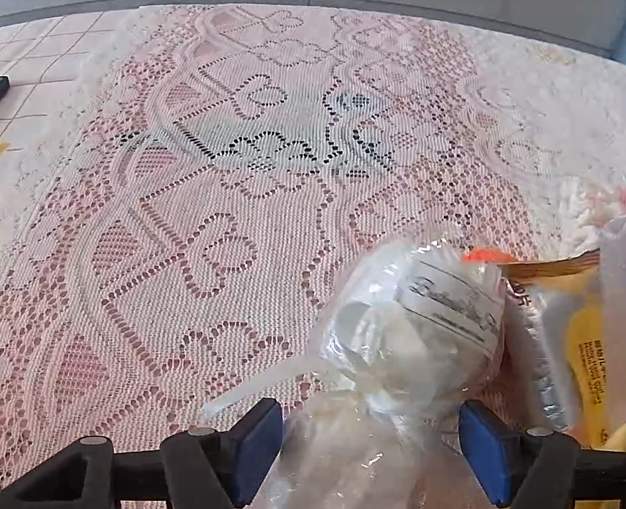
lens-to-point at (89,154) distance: 292 millimetres
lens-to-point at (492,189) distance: 289 millimetres
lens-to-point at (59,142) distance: 302 millimetres
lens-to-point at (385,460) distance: 128 millimetres
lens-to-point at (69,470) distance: 81 millimetres
